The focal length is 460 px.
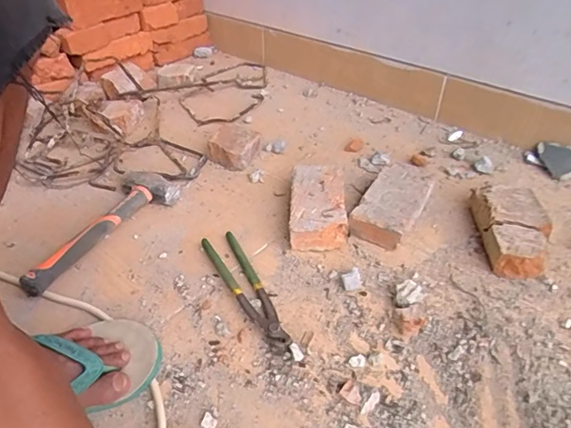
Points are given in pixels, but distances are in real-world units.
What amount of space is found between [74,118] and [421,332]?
80.8cm

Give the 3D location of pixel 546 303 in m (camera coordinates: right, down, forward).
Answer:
(0.325, 0.112, 0.606)

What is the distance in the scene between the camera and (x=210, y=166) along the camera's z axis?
2.768 ft

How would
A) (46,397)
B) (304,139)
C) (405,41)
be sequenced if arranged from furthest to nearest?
(405,41) > (304,139) > (46,397)

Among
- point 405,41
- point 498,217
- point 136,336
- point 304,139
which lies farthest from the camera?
point 405,41

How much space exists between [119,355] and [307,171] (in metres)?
0.407

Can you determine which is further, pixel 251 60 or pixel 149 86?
pixel 251 60

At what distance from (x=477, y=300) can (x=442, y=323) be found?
0.213 feet

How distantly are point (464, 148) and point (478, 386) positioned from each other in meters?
0.489

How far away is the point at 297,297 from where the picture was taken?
24.35 inches

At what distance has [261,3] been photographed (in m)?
1.087

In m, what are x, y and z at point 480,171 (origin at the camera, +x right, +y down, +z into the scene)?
(0.334, -0.074, 0.824)

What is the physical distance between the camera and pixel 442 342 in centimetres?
56.2

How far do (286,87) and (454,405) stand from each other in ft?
2.544

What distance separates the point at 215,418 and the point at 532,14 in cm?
76.1

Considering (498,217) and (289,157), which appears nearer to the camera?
(498,217)

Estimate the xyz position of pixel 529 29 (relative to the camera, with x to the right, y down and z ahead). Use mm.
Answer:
(402, -307, 798)

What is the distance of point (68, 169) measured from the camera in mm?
825

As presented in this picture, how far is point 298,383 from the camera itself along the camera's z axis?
0.522m

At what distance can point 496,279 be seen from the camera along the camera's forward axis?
0.638 meters

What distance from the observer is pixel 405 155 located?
34.16 inches

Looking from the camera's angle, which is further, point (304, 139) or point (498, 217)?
point (304, 139)

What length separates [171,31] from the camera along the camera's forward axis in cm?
114.4
